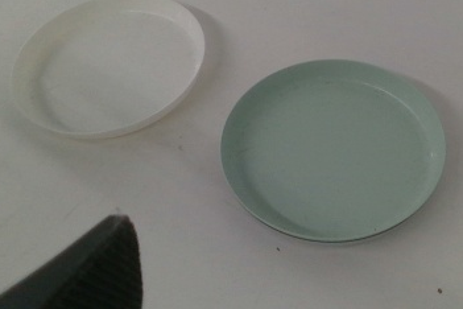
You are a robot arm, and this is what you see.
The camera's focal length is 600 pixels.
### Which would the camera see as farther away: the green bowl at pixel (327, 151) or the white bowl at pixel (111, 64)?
The white bowl, I'd say.

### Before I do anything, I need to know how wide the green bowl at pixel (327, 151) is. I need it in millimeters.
About 188 millimeters, judging by the image.

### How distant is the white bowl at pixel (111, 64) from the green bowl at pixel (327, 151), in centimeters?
My estimate is 24.0 centimeters.

